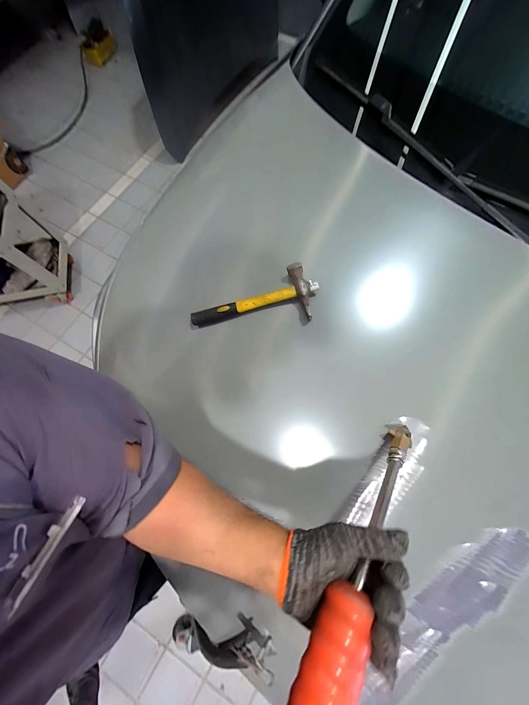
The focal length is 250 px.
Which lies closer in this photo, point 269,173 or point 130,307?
point 130,307

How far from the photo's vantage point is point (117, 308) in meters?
0.585

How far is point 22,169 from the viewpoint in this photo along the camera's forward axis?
1.835 metres

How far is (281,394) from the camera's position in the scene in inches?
69.88

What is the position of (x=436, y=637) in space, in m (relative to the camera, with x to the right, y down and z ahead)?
(0.253, 0.418, 0.365)

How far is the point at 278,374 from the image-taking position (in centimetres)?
172.9

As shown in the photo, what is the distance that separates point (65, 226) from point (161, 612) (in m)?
2.630

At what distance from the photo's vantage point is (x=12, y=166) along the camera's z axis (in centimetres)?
177.1

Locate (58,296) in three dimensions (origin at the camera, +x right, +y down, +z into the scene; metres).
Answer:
(-1.247, -0.340, 1.501)

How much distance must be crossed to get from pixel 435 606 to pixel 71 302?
2.000 meters

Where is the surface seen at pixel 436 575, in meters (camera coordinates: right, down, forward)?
(0.256, 0.333, 0.371)

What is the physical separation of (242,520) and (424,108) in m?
1.748

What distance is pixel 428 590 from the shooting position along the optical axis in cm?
37.0

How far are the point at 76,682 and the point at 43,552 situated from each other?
575 millimetres

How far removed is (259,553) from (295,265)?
0.422m

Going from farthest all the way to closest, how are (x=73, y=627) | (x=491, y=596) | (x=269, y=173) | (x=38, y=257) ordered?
(x=38, y=257) → (x=269, y=173) → (x=491, y=596) → (x=73, y=627)

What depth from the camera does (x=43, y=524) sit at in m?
0.187

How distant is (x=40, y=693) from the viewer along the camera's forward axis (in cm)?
24.1

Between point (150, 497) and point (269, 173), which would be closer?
point (150, 497)

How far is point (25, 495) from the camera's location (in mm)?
172

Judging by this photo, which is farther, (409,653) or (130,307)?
(130,307)

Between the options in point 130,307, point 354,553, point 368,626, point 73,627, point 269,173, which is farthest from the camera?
point 269,173

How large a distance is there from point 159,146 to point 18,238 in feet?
4.109
